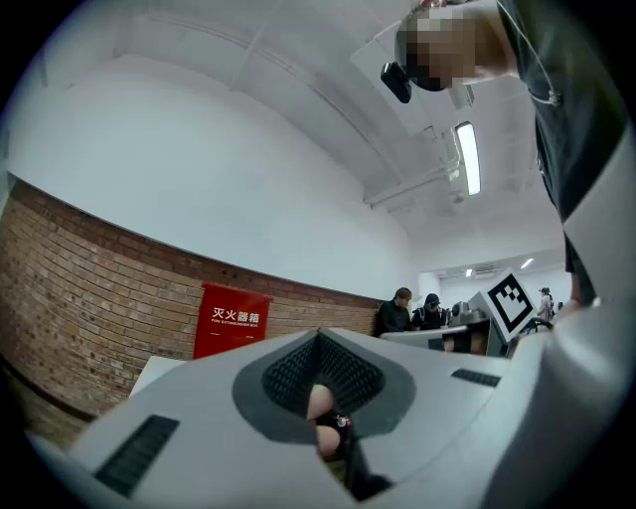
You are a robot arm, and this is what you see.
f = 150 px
Out of the surface at x=242, y=235 and the surface at x=209, y=321, which one is the farther away?
The surface at x=242, y=235
Could you work out the distance between the surface at x=242, y=235 and the surface at x=209, y=321?
22.7 in
Does the surface at x=378, y=224 lie beyond 50 in of the camera? (yes/no)
Yes
